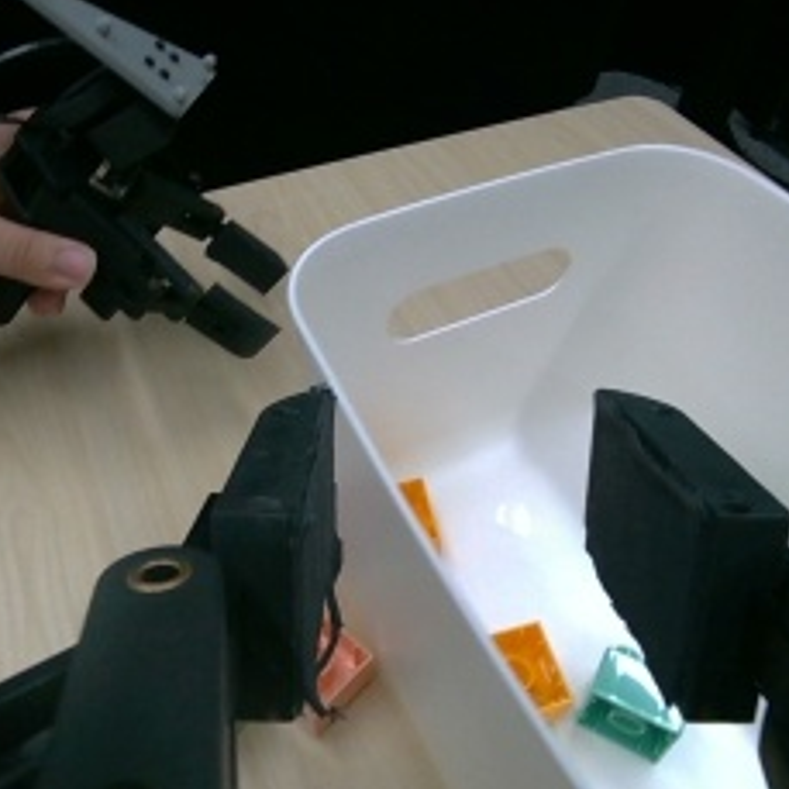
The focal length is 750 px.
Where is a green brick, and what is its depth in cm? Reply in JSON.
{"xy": [628, 704], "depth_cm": 26.7}
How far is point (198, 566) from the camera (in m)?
0.069
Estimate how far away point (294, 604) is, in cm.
7.3
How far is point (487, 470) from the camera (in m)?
0.351
